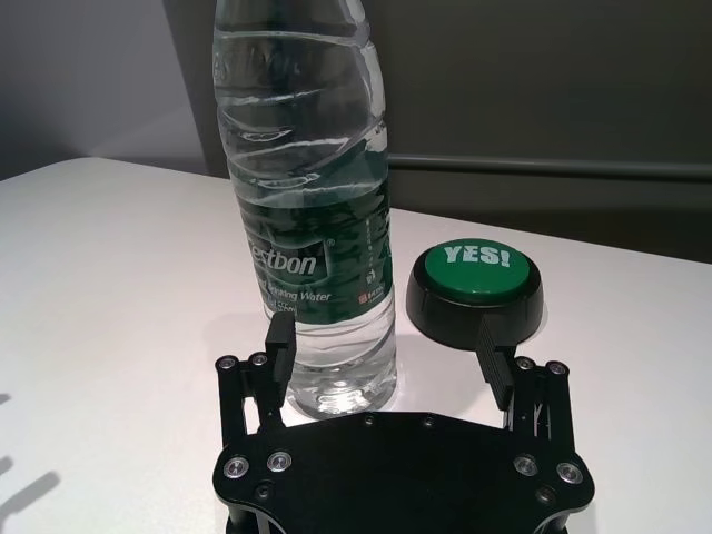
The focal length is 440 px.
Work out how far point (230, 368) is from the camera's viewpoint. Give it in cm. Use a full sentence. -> Point (230, 368) has a depth from the camera of 14.3 centimeters.
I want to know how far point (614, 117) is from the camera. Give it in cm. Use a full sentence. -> In camera coordinates, point (614, 117) has a depth of 67.6 centimeters.
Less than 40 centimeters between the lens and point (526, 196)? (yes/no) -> No
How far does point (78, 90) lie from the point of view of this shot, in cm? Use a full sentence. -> The distance between the lens and point (78, 90) is 60.1 centimeters.
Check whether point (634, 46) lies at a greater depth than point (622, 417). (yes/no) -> Yes
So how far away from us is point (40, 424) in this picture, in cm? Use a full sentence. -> Measured from the camera, point (40, 424) is 23.8 centimeters away.
